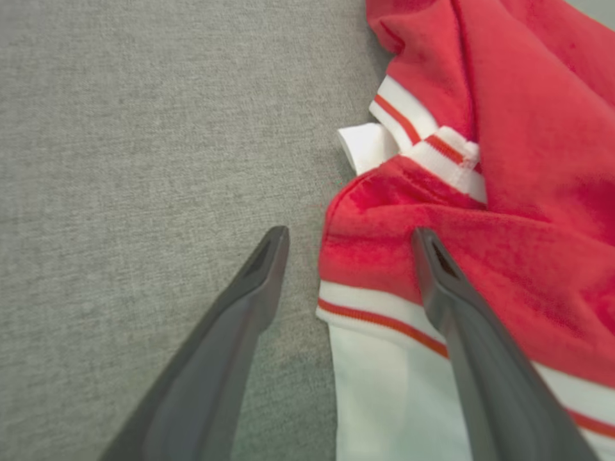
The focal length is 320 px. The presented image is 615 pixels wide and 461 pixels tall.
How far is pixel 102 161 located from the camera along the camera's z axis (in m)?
0.12

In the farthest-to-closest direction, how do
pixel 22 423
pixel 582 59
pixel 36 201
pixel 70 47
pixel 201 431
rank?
pixel 582 59, pixel 70 47, pixel 36 201, pixel 22 423, pixel 201 431

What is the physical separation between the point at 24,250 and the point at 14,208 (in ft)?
0.05

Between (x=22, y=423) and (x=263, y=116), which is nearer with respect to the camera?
(x=22, y=423)

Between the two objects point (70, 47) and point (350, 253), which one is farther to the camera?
point (70, 47)

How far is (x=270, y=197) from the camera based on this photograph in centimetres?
12.7

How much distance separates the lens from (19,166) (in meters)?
0.12

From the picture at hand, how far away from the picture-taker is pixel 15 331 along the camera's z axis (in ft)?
0.33

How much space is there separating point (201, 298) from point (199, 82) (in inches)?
3.78

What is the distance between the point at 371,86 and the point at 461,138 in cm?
6.9

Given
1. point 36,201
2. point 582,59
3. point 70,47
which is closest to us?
point 36,201

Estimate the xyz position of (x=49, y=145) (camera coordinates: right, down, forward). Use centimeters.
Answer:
(-9.6, -3.2, 12.2)

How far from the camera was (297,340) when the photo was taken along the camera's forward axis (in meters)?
0.11

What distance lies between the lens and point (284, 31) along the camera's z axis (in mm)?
166

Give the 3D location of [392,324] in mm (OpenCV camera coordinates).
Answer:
(30, 33, 107)

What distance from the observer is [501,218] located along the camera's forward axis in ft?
0.31

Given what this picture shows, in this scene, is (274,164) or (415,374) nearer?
(415,374)

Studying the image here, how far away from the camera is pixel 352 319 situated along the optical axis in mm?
112

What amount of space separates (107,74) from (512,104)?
16.7 cm

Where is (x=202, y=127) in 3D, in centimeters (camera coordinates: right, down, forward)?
(-4.4, -4.4, 13.4)

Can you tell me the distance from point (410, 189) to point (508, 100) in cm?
5.3

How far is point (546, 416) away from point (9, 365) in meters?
0.14

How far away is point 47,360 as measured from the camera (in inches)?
3.90
